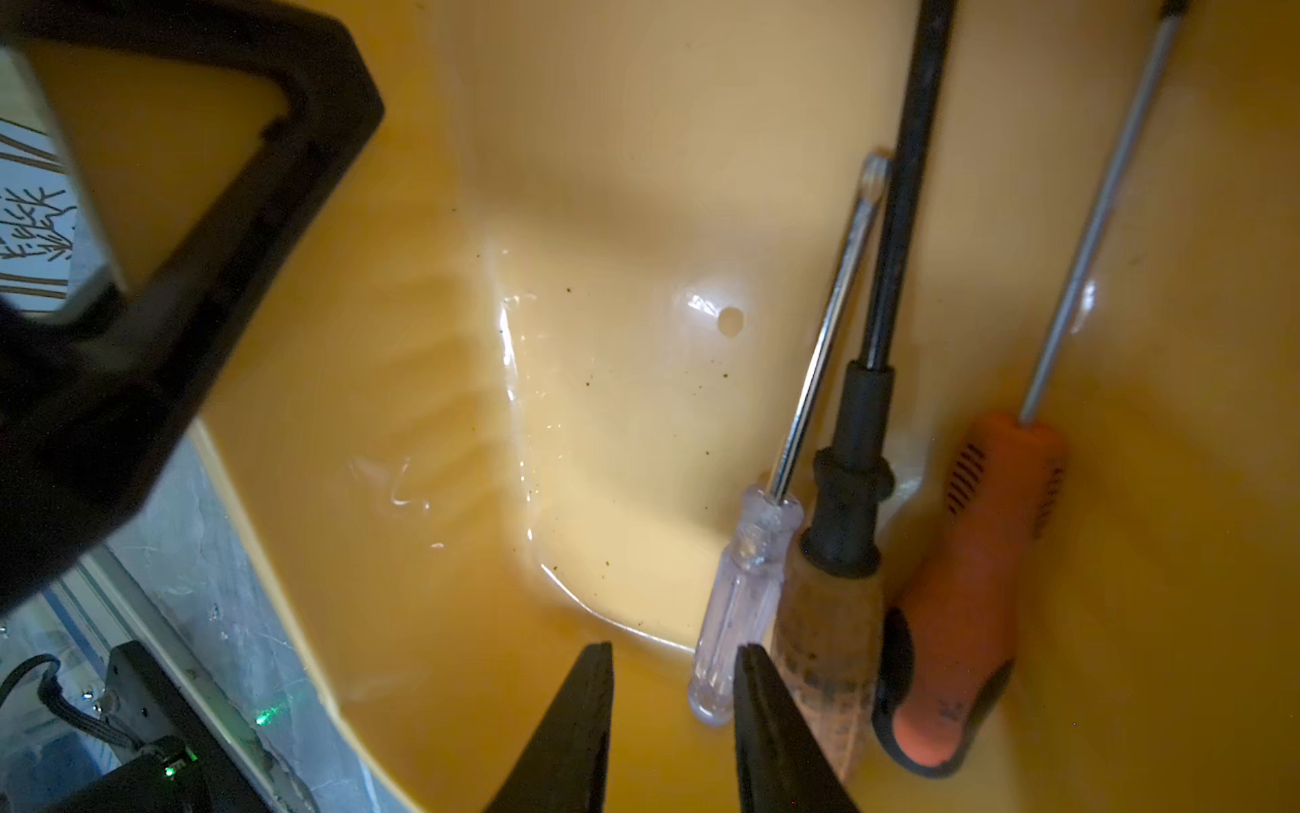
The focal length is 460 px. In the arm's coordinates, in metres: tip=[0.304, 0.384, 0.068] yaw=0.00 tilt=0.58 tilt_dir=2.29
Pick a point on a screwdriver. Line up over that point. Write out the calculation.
Screwdriver: at (751, 568)
Going straight down, the gripper lands at: (708, 601)
Offset right in the picture ≈ 0.012 m
Offset up in the picture ≈ 0.011 m
Picture right, in the arm's axes = (cos(yaw), sin(yaw)) = (cos(0.00), sin(0.00)) = (1.000, 0.000)
Picture up, in the arm's axes = (-sin(yaw), cos(yaw)) = (0.000, 1.000)
Move = offset right × picture right + offset up × picture up = 0.012 × (1.000, 0.000) + 0.011 × (0.000, 1.000) = (0.012, 0.011) m
Goal = tip + move = (0.304, 0.384) + (0.012, 0.011) = (0.316, 0.395) m
Length of the move = √(0.012² + 0.011²) = 0.016 m
Lined up already (within 0.02 m)? 0.016 < 0.02, so yes
